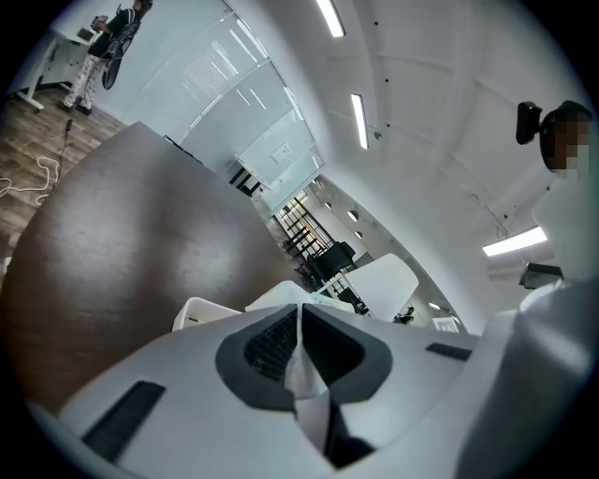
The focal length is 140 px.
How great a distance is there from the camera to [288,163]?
127.92 inches

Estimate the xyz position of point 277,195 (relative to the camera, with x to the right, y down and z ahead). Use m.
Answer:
(-0.611, -1.194, 3.887)

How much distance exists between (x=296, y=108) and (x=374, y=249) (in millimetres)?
4964

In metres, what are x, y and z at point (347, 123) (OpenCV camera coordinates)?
(1.273, -2.970, 3.011)

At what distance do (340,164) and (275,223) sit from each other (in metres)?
2.702

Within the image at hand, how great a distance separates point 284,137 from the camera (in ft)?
8.770

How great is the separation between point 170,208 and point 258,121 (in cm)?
285.0

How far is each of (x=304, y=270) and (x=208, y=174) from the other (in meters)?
2.463

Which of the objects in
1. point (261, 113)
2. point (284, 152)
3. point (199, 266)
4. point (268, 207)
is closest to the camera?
point (199, 266)

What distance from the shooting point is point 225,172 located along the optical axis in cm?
259.3

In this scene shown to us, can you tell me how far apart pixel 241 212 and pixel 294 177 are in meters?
3.403

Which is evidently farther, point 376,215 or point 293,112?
point 376,215

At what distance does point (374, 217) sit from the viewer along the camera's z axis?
3.225m

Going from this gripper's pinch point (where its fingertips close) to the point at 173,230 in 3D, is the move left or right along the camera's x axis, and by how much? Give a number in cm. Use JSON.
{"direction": "left", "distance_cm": 28.4}

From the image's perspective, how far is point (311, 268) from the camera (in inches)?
96.89

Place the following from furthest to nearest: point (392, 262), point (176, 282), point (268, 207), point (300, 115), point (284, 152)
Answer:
1. point (268, 207)
2. point (284, 152)
3. point (300, 115)
4. point (392, 262)
5. point (176, 282)

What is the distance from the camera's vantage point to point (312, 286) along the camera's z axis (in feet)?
8.664

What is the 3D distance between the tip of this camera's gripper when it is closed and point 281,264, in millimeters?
524

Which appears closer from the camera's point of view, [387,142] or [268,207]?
[387,142]

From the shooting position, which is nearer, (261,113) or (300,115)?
(261,113)

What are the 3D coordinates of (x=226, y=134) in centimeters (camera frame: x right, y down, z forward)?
(-131.3, -185.5, 204.5)

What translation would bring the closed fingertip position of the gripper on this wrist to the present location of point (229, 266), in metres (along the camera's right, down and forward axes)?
(-0.189, 0.023, 0.235)

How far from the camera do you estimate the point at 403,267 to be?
1.220 ft

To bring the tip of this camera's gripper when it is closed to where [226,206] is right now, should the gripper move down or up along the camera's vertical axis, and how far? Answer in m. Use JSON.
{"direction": "up", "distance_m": 0.187}

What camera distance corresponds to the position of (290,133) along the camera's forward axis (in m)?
2.662

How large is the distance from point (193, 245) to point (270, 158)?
321.5cm

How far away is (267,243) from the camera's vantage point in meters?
0.663
